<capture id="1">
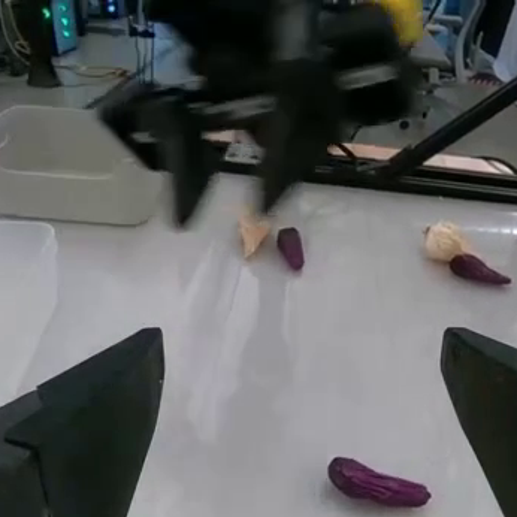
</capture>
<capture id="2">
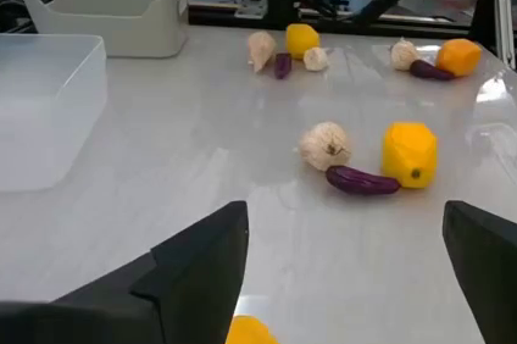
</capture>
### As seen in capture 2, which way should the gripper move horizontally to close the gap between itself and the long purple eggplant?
Right

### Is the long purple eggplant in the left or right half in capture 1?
Right

